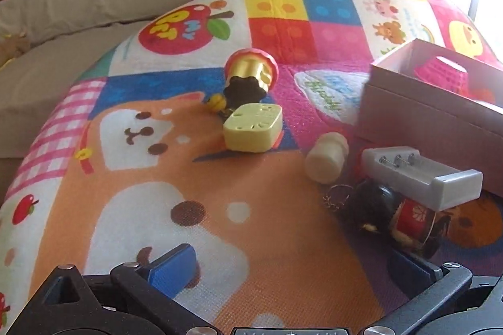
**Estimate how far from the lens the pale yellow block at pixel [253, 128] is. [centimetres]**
21.9 cm

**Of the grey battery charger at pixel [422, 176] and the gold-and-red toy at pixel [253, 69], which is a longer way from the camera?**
the gold-and-red toy

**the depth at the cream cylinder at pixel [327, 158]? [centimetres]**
20.0 cm

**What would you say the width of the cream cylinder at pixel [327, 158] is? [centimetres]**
2.7 cm

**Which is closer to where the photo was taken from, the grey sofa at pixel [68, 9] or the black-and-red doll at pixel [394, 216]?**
the black-and-red doll

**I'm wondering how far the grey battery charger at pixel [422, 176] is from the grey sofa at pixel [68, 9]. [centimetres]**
135.9 cm

